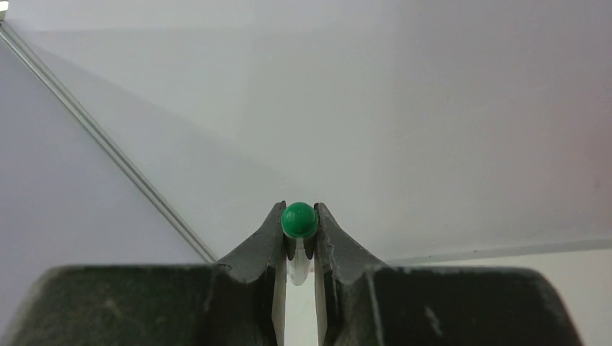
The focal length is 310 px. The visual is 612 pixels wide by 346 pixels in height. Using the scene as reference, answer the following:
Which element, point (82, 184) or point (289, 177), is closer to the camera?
point (289, 177)

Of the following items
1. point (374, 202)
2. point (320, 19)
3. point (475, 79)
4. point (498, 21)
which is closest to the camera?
point (498, 21)

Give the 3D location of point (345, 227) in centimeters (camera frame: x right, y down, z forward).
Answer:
(8.5, 11.1, 64.9)

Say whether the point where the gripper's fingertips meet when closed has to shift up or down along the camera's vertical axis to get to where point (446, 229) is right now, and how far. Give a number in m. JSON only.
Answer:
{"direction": "down", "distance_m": 0.079}

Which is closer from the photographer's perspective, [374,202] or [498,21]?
[498,21]

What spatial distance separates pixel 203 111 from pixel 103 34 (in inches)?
10.97

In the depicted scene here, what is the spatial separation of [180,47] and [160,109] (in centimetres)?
18.6

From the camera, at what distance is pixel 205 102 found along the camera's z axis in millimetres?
642

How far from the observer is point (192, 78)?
2.034ft

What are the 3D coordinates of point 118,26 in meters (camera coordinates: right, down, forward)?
(-0.381, -0.304, 0.635)

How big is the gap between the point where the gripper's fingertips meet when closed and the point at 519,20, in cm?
35.9

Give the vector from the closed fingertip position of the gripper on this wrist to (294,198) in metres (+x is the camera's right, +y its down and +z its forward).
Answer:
(-0.021, 0.036, 0.527)

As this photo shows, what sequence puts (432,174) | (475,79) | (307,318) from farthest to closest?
(307,318), (432,174), (475,79)

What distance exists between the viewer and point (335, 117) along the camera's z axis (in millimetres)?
518

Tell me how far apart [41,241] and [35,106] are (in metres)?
0.36

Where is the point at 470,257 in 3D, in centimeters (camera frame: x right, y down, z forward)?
(28.7, 14.4, 53.4)

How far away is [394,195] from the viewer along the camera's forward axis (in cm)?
54.8

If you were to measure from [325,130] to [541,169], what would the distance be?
31.7cm

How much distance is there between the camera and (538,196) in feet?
1.42

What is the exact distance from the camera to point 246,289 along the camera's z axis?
0.05 meters

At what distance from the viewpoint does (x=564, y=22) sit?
0.33m

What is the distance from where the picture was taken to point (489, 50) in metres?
0.37

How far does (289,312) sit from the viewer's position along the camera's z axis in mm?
693

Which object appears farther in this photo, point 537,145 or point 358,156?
point 358,156

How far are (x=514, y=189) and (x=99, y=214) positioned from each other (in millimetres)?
977

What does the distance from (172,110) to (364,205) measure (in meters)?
0.47

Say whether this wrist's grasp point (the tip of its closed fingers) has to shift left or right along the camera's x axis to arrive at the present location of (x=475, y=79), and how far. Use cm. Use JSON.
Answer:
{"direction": "right", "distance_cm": 21.9}
